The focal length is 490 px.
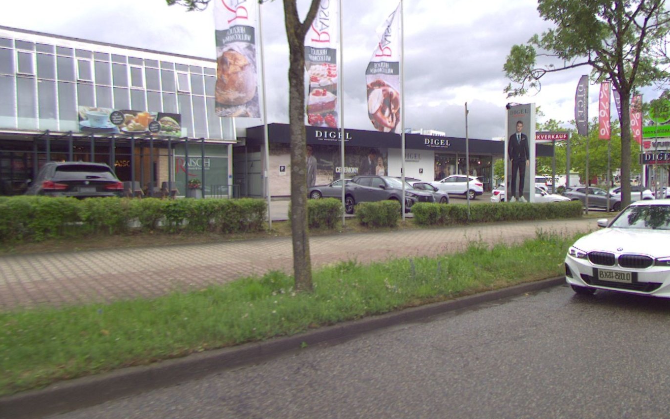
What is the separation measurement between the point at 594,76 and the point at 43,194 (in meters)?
15.0

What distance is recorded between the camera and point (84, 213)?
10.1 metres

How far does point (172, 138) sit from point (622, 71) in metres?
20.7

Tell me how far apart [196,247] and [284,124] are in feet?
62.8

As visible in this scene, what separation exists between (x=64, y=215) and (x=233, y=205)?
355cm

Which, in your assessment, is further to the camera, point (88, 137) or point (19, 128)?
point (88, 137)

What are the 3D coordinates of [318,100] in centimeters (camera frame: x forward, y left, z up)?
(1382, 47, 298)

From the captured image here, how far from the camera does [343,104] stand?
557 inches

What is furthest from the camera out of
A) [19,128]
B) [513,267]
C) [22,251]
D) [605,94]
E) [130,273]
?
[605,94]

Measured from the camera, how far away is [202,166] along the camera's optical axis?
29140 millimetres

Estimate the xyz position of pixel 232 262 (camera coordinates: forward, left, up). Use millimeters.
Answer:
(8706, 1799, -885)

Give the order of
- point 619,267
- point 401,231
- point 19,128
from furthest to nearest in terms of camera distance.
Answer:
point 19,128, point 401,231, point 619,267

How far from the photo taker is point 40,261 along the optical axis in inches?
325

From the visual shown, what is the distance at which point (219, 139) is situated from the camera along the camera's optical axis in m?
28.6

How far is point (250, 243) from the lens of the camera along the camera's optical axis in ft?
35.9

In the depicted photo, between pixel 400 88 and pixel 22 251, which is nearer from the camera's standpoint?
pixel 22 251

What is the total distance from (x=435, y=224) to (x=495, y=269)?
8588 mm

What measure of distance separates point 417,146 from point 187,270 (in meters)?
29.1

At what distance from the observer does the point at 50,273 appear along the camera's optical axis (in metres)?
7.46

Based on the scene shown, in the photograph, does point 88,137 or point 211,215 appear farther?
point 88,137

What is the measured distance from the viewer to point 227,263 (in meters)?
8.55

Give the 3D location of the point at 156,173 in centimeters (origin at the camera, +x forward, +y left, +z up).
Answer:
(2797, 1008, 199)

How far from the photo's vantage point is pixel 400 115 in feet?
51.1
